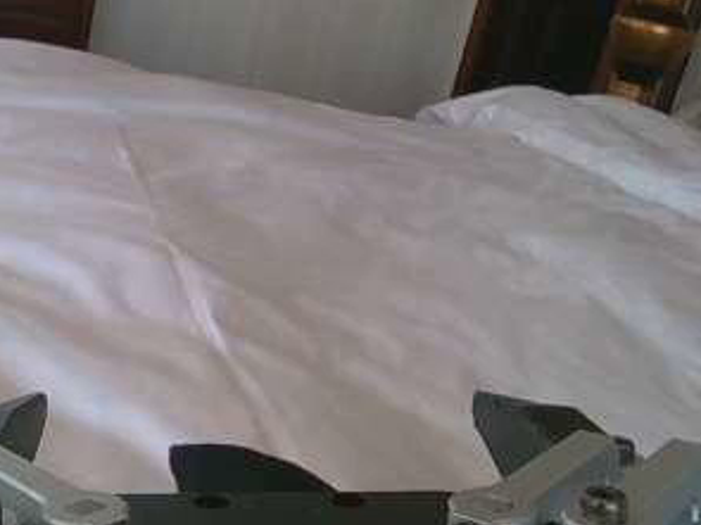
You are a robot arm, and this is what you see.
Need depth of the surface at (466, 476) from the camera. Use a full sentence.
Along the camera's viewing axis, the surface at (466, 476) is 51.7 centimetres out.
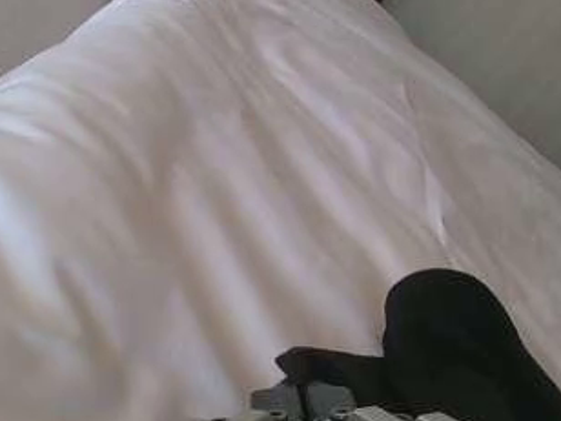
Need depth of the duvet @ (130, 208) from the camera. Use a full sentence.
Along the camera's viewing axis, the duvet @ (130, 208) is 32.4 centimetres out.
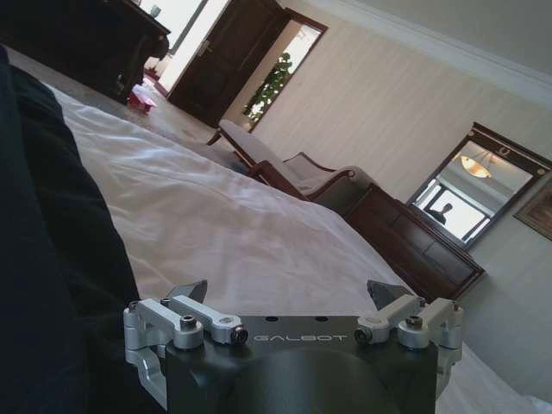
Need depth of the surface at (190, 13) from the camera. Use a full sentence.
Along the camera's viewing axis, the surface at (190, 13) is 491.6 centimetres out.
